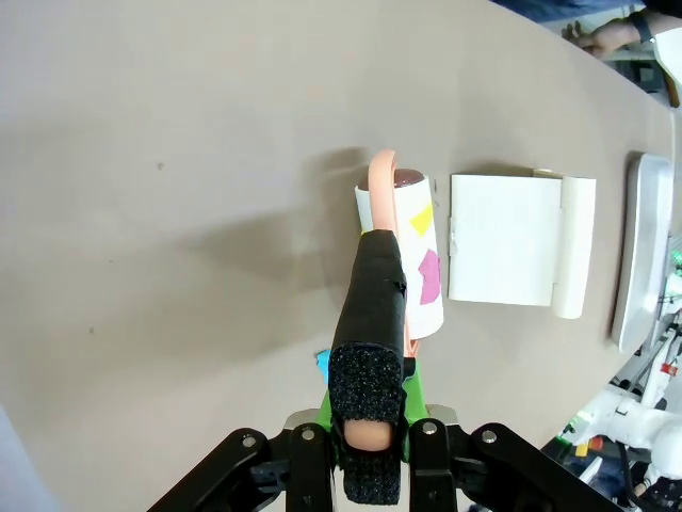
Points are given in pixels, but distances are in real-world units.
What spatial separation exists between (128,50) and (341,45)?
5.08 inches

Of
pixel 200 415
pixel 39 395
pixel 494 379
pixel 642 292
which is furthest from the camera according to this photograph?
pixel 642 292

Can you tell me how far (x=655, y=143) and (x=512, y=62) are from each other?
56.7 cm

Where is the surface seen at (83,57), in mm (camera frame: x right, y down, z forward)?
(-132, -105, 147)

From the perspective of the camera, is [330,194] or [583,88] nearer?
[330,194]

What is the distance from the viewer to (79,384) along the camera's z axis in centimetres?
17.9

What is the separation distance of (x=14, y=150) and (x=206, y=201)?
113mm

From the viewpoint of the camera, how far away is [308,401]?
26.1 centimetres

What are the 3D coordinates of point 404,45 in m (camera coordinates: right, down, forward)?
(0.044, -0.153, 0.242)

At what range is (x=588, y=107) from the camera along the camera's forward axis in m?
0.394

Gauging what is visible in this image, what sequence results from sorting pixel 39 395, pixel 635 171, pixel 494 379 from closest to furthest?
pixel 39 395, pixel 494 379, pixel 635 171

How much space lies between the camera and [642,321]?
65.4 centimetres

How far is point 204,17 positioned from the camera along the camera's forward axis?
174 mm

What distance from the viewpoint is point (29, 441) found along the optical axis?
163 mm

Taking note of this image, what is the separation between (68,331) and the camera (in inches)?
6.78

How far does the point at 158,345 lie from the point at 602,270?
577 mm

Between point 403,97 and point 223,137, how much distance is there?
12.9 cm

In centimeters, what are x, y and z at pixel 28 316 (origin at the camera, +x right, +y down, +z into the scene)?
(-16.8, 2.9, 15.8)

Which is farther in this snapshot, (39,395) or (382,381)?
(39,395)

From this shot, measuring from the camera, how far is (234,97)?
19.5 cm

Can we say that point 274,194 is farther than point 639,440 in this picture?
No

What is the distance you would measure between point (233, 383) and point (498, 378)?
11.32 inches

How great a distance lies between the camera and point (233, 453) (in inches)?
3.50
